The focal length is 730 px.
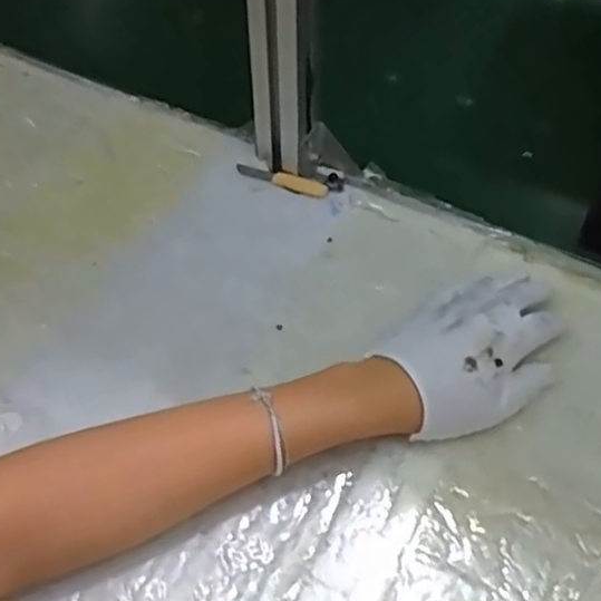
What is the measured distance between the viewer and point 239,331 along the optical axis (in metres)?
0.54

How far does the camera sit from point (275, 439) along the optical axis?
1.413 ft

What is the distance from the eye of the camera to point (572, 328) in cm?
50.9

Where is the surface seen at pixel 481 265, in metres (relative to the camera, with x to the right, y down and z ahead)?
(0.137, -0.026, 0.545)

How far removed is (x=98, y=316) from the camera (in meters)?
0.54

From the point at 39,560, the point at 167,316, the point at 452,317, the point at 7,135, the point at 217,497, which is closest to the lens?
the point at 39,560

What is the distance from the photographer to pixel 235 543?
43.6 centimetres

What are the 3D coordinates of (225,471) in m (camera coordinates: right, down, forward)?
(-0.043, 0.099, 0.429)

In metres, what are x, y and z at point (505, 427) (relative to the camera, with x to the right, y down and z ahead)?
(0.134, 0.082, 0.474)

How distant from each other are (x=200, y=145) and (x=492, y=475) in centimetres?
37.4

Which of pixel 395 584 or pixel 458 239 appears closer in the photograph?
pixel 395 584

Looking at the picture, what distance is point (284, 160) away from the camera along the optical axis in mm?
608

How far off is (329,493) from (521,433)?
13.1 centimetres

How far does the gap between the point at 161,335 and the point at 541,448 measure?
0.27 m

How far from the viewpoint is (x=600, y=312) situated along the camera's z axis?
52.3cm

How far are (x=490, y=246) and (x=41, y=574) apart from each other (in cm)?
37.9

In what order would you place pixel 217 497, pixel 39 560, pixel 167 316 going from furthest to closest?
1. pixel 167 316
2. pixel 217 497
3. pixel 39 560

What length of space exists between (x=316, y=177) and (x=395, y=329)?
0.613 feet

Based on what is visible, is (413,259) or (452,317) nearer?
(452,317)

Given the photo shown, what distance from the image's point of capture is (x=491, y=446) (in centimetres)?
46.8

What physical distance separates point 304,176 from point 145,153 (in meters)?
0.15

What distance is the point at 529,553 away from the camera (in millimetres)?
430

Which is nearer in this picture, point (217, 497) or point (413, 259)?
point (217, 497)
